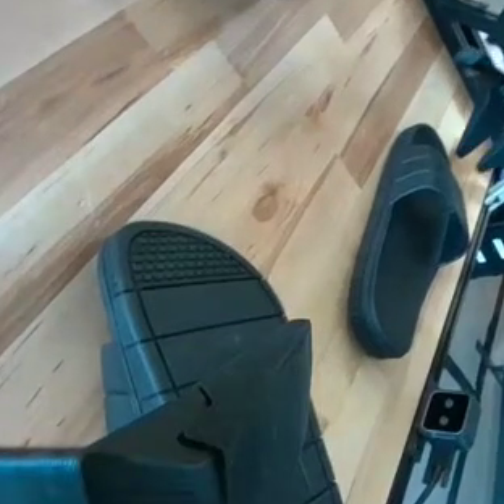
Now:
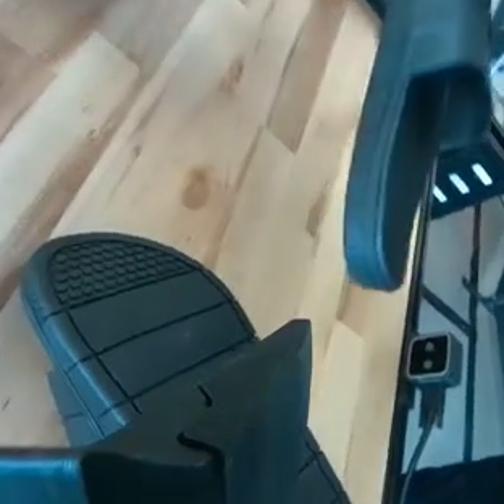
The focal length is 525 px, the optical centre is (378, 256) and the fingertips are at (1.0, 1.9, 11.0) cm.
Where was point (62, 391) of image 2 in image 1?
[113, 366]
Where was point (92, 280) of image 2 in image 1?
[164, 267]
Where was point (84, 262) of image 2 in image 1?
[160, 249]
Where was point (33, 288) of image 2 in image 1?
[112, 263]
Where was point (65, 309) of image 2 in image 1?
[136, 289]
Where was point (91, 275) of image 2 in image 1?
[163, 262]
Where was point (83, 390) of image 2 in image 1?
[135, 370]
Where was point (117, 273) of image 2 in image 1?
[186, 266]
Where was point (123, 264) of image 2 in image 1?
[193, 258]
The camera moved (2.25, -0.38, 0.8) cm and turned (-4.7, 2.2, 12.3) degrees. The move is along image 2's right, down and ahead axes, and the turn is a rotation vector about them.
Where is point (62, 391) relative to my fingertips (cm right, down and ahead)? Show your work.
Same point in image 1: (113, 366)
Lens distortion: small
Corrected for the turn = (113, 366) rotated by (4.7, -2.2, -12.3) degrees = (118, 379)
Shift in x = 118 - 62 = 56 px
Pixels from centre = 118 - 378 = -260 px
Depth = (focal length * move right - pixels from centre * move ahead) / shift = (525 * 2.25 - (-260) * 0.8) / 56 = (1181.25 - (-208)) / 56 = 1389.25 / 56 = 24.8 cm
Right of the camera ≈ -15.1 cm
Down from the camera ≈ 6.5 cm
Offset = (right, down, depth) - fingertips = (-15.1, 6.5, 24.8) - (1.0, 1.9, 11.0) = (-16.1, 4.6, 13.8) cm
Between the fingers? no
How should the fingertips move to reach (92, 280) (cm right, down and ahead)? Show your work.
Same point in image 1: (164, 267)
Lens distortion: small
Corrected for the turn = (164, 267) rotated by (4.7, -2.2, -12.3) degrees = (143, 272)
Shift in x = 143 - 92 = 51 px
Pixels from centre = 143 - 378 = -235 px
Depth = (focal length * move right - pixels from centre * move ahead) / shift = (525 * 2.25 - (-235) * 0.8) / 51 = (1181.25 - (-188)) / 51 = 1369.25 / 51 = 26.8 cm
Right of the camera = (x - centre x) * depth / focal length = (92 - 378) * 26.8 / 525 = -14.6 cm
Down from the camera = (y - centre y) * depth / focal length = (280 - 256) * 26.8 / 525 = 1.2 cm
Offset = (right, down, depth) - fingertips = (-14.6, 1.2, 26.8) - (1.0, 1.9, 11.0) = (-15.6, -0.7, 15.8) cm
Between the fingers? no
